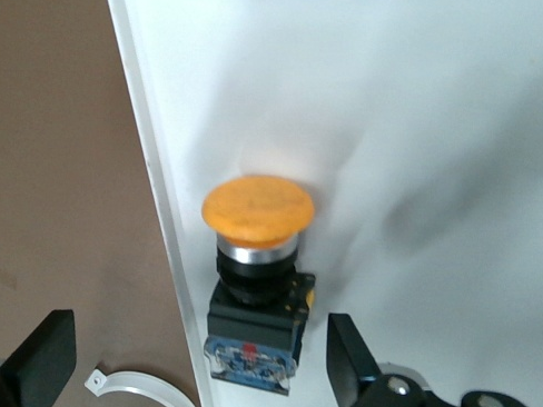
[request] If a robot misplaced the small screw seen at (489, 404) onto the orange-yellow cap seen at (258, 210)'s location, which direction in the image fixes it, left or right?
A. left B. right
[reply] B
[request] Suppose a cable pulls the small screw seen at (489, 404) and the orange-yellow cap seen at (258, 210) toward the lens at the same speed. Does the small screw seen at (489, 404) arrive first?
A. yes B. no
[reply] A
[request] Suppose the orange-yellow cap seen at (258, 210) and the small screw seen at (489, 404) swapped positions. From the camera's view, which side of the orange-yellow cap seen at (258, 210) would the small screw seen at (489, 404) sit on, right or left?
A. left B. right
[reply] A
